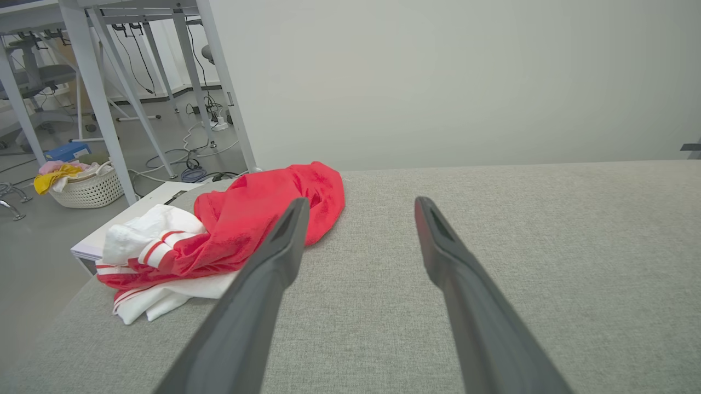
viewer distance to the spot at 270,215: 27.0 cm.
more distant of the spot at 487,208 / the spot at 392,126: The spot at 392,126.
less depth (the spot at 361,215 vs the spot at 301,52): The spot at 361,215.
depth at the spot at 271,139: 71.4 cm.
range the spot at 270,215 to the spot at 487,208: 27.1 cm.
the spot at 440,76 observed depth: 59.1 cm.
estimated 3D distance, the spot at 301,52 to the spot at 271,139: 23.5 cm.
